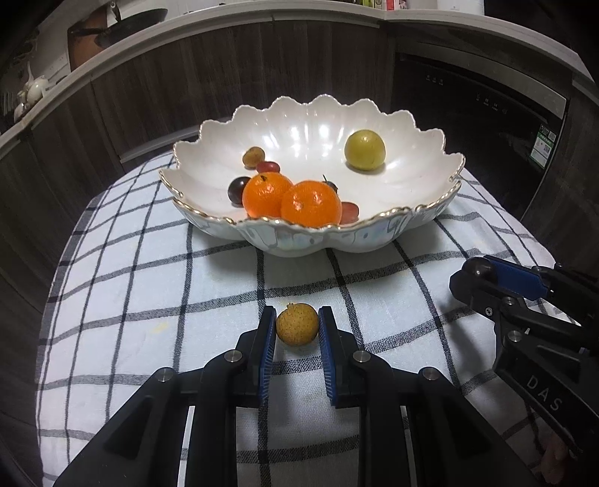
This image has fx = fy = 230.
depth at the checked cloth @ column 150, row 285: 16.9 centimetres
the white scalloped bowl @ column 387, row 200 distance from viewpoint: 20.8 centimetres
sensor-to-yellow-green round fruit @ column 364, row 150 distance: 22.1 centimetres
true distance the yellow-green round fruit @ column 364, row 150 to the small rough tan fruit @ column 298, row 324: 19.8 centimetres
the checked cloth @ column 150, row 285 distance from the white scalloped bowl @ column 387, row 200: 23.3 centimetres
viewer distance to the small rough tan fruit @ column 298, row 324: 11.0 centimetres
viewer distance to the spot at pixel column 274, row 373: 12.5 centimetres
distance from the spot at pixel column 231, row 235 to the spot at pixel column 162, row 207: 15.8 centimetres
